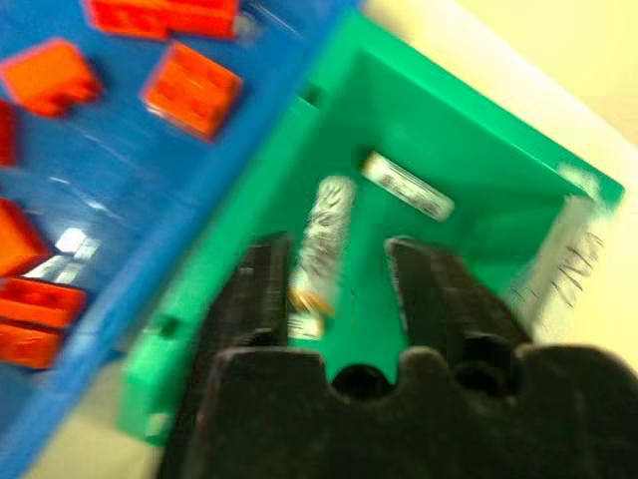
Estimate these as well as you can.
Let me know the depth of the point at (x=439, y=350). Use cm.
7.4 centimetres
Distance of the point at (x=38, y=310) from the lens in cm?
17.1 centimetres
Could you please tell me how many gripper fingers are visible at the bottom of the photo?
Two fingers
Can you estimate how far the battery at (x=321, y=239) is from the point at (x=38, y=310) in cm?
12.8 centimetres
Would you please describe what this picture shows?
A dark gripper reaches over a green bin holding a few small whitish objects, next to a blue bin with orange-red toy bricks in it.
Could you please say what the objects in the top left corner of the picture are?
Orange-red toy bricks
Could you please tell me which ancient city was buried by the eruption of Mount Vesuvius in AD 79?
Pompeii was buried by that eruption, along with nearby towns such as Herculaneum.
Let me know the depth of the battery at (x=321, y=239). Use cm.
16.4 centimetres
